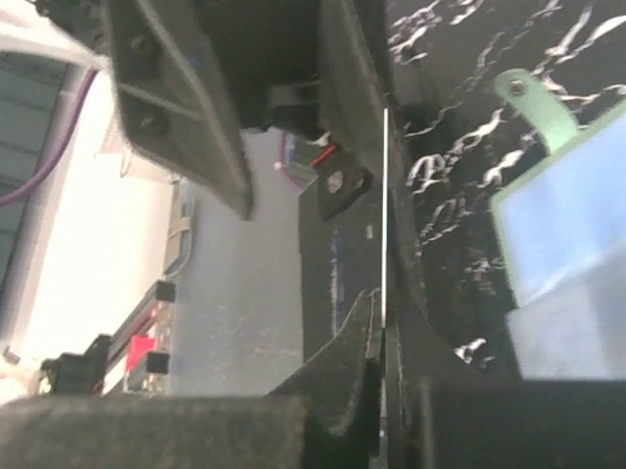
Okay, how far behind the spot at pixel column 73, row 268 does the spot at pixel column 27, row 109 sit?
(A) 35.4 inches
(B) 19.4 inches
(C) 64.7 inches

B

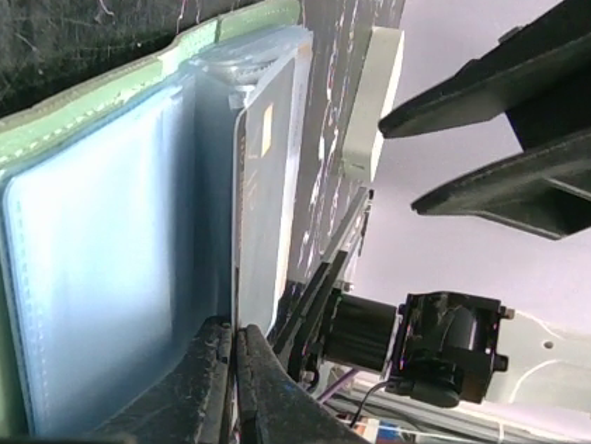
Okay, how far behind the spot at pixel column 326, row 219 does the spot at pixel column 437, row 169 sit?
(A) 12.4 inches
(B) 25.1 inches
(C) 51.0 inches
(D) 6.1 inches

A

